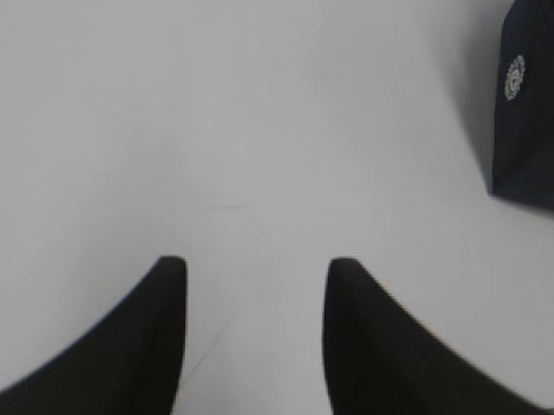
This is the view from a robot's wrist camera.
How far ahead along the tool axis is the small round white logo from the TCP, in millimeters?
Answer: Still 312mm.
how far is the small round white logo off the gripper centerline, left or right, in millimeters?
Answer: 197mm to the right.
